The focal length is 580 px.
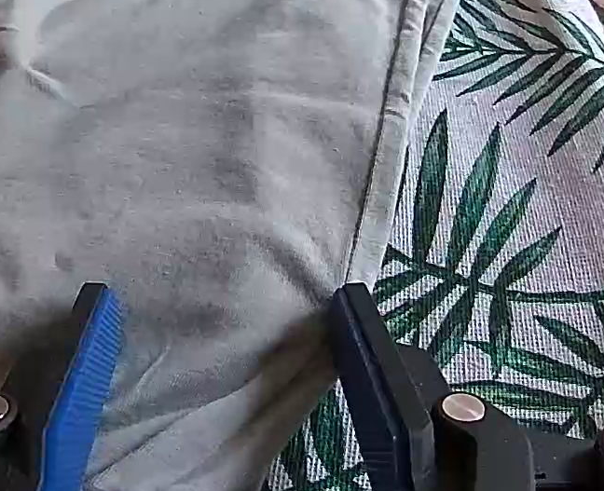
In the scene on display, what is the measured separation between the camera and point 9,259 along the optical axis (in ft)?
0.474

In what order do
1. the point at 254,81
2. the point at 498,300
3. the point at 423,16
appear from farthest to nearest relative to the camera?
1. the point at 423,16
2. the point at 254,81
3. the point at 498,300

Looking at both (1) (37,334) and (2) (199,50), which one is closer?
(1) (37,334)

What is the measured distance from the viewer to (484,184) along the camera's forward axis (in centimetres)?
17.0

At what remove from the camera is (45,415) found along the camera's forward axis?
0.078 metres

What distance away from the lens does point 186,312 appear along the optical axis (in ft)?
0.447

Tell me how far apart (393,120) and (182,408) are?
10.9cm

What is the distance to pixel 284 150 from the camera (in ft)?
0.552

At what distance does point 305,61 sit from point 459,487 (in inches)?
6.22

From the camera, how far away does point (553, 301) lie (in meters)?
0.145

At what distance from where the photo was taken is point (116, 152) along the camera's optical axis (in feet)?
0.554

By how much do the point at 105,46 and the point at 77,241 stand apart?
0.309 ft

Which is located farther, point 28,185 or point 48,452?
point 28,185

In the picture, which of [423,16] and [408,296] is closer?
[408,296]

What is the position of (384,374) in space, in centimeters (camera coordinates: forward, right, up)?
(9.4, 1.4, -2.1)

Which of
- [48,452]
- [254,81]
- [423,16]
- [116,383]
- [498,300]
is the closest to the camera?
[48,452]

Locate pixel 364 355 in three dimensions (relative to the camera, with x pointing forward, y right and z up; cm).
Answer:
(10.2, 1.1, -1.9)

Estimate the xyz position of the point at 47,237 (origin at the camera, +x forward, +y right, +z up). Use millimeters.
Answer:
(149, -69, 1)

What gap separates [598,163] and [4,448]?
175mm

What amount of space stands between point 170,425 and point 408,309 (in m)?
0.065

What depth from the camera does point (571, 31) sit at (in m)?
0.205

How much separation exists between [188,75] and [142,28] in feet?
0.131

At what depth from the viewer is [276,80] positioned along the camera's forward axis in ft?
0.619
